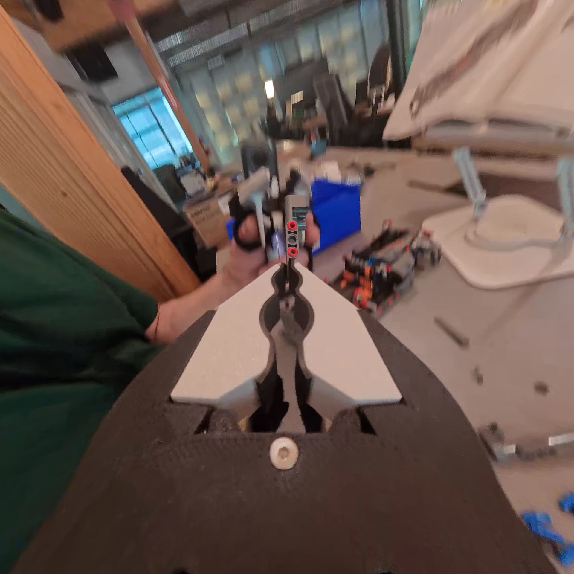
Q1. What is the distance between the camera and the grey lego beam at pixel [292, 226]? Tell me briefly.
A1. Depth: 0.142 metres.

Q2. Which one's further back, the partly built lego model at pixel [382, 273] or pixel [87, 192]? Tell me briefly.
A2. Pixel [87, 192] sits farther back.

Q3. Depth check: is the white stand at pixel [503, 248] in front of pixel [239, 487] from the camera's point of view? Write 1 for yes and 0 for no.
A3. 0

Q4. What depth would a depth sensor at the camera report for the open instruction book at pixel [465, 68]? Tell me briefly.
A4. Roughly 0.329 metres from the viewpoint.

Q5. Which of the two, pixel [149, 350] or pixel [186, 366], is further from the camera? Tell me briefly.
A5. Pixel [149, 350] is further.

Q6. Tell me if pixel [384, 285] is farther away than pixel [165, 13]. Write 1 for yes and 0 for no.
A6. 0

